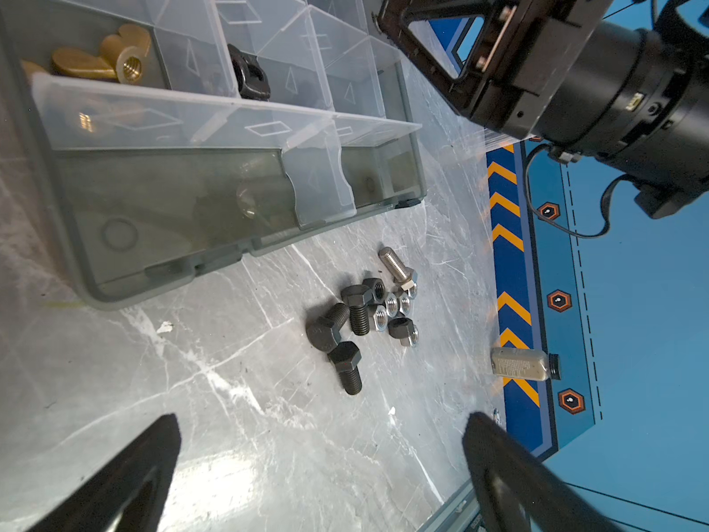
Operator: Say the depth of pixel 542,347. (Unit: cm) Just the number.
Robot: 72.2
Operator: I'm checking: pixel 199,193 further than 13 cm from the camera?
Robot: Yes
Operator: Distance from camera to pixel 37,339: does it exceed 20 cm?
Robot: No
Operator: camera distance: pixel 535,306 less than pixel 135,36?
Robot: No
Operator: Estimate the distance from the camera to pixel 563,325. (Unit: cm) Just the number.
Robot: 70.9
